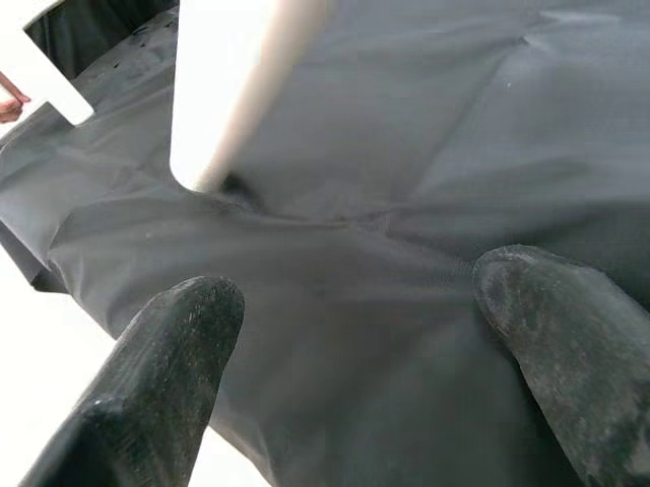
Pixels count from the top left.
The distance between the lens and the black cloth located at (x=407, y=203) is 14.0 cm.
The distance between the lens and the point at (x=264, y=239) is 15.6 cm.
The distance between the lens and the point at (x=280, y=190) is 17.1 cm.
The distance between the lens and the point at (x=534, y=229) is 10.7 cm.
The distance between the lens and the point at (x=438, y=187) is 13.6 cm.
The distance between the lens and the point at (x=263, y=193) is 17.4 cm.
